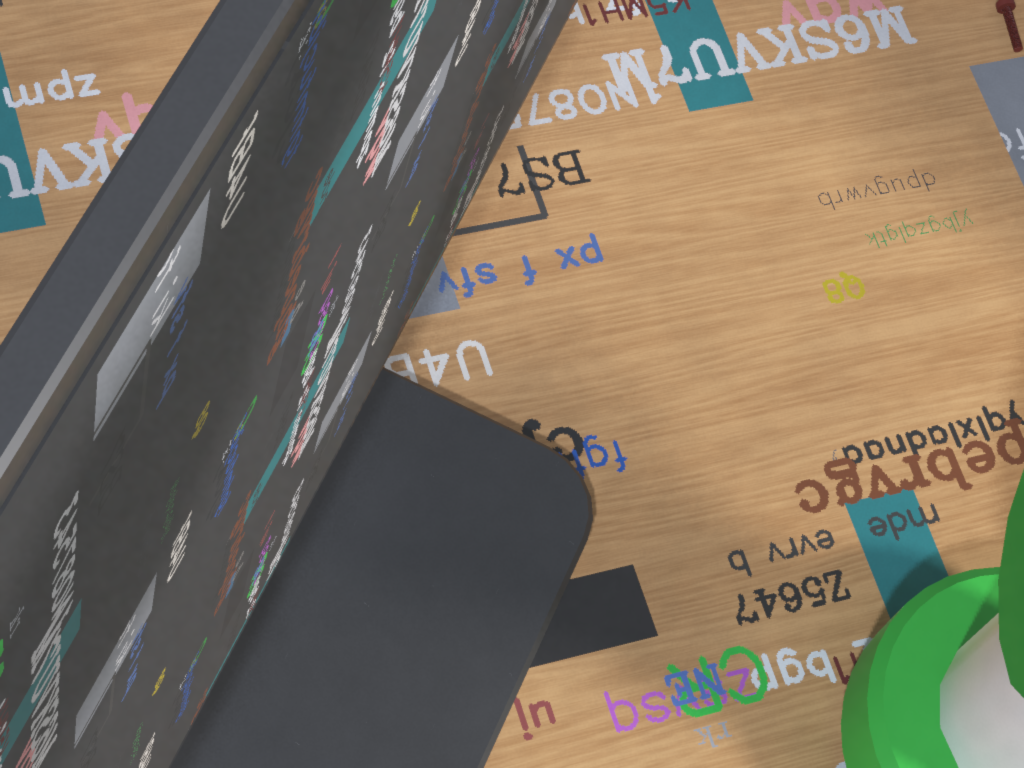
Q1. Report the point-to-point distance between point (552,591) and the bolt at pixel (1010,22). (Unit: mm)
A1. I'd say 318 mm.

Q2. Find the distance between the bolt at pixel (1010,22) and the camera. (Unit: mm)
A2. About 899 mm from the camera.

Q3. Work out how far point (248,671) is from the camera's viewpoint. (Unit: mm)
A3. Point (248,671) sits about 718 mm away.

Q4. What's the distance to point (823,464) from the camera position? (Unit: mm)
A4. I'd estimate 802 mm.

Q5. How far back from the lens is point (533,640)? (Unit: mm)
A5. About 741 mm.

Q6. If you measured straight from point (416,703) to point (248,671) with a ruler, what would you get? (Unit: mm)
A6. They're about 54 mm apart.

